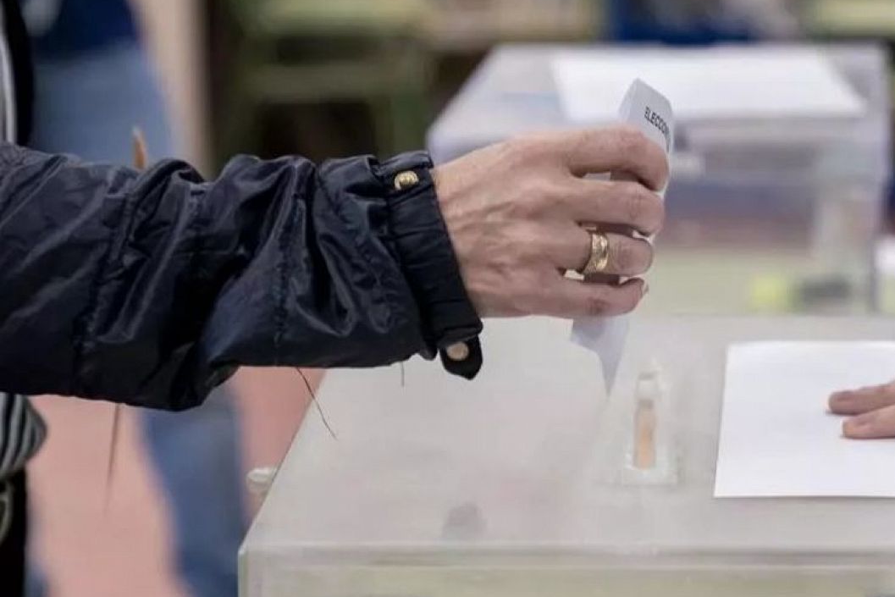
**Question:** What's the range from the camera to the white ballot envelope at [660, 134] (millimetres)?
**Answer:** 1231 millimetres

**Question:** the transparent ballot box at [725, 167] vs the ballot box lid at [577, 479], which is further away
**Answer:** the transparent ballot box

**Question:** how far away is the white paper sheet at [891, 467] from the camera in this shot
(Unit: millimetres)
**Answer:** 1212 millimetres

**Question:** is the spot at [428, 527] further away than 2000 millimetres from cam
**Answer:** no

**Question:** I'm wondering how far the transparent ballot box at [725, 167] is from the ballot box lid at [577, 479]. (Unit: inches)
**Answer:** 27.9 inches

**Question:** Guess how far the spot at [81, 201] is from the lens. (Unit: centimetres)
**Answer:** 117.7 centimetres

